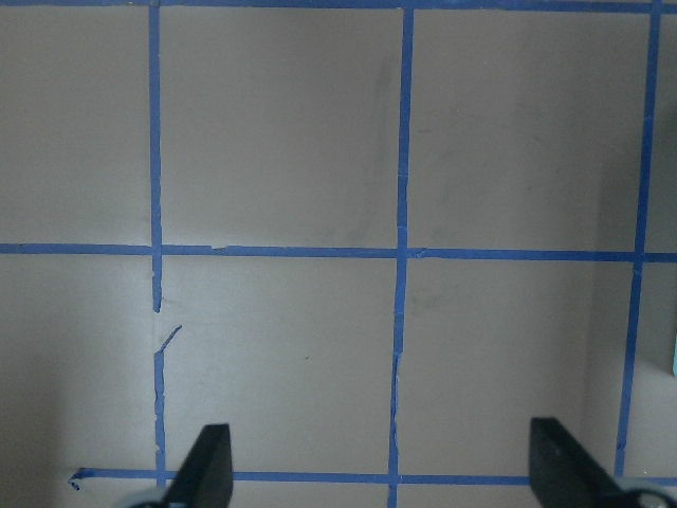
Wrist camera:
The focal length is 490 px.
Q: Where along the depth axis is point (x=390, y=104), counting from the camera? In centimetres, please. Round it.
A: 48
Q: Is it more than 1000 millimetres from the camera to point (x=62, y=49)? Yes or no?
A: no
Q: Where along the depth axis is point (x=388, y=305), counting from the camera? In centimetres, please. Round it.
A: 50
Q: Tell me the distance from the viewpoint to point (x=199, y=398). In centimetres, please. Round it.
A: 51
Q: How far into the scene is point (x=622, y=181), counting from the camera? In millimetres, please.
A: 486
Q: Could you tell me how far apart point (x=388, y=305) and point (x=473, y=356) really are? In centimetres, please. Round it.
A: 10
